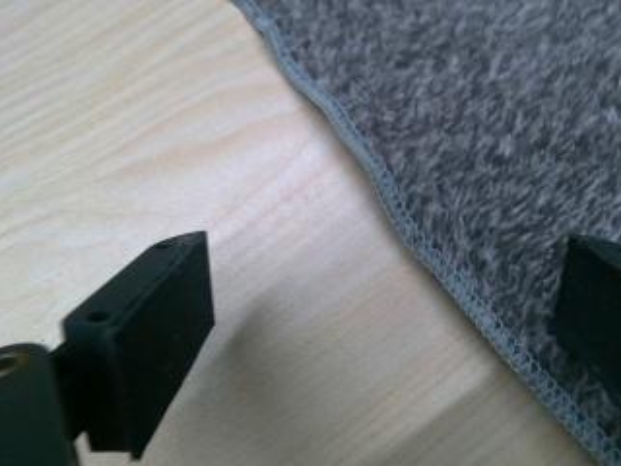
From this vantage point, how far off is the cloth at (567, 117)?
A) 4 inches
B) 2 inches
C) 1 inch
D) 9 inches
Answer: A
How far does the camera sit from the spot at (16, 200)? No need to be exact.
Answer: 5 inches.
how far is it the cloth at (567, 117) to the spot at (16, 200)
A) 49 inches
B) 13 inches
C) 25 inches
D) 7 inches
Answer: D
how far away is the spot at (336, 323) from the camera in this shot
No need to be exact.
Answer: 4 inches.
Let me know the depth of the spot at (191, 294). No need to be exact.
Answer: 3 inches.
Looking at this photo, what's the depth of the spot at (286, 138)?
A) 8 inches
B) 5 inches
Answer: B
